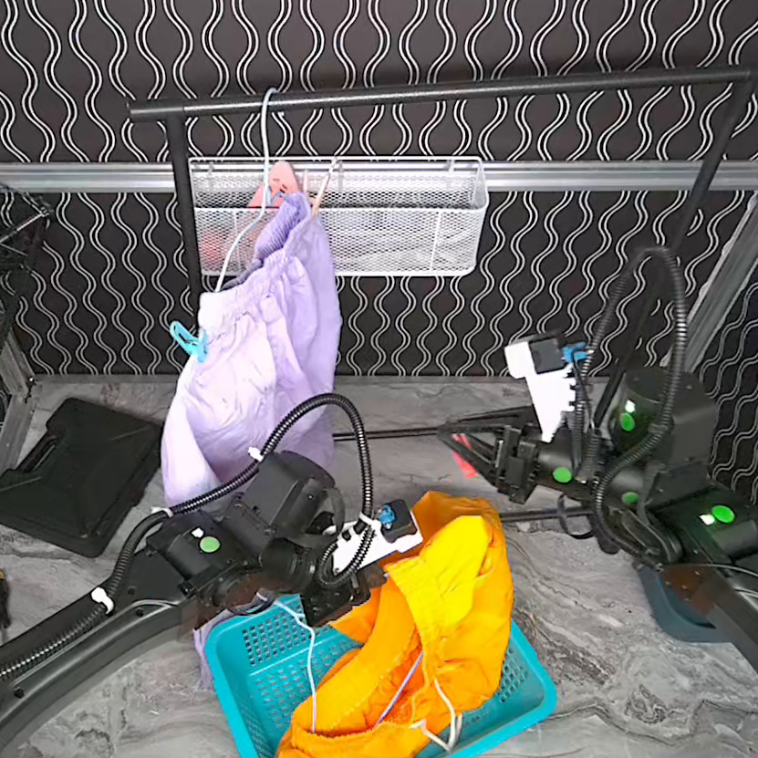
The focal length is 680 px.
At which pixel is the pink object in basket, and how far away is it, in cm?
(283, 180), 90.1 cm
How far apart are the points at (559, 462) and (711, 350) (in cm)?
75.5
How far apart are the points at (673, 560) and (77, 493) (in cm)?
79.0
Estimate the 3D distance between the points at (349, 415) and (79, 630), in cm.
28.9
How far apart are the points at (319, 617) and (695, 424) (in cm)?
36.7
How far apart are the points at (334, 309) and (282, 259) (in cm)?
21.2
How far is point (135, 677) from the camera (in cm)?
89.9
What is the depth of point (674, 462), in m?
0.523
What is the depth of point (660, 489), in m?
0.536
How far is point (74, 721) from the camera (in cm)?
85.8
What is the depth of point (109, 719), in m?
0.858
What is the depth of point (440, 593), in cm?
71.9
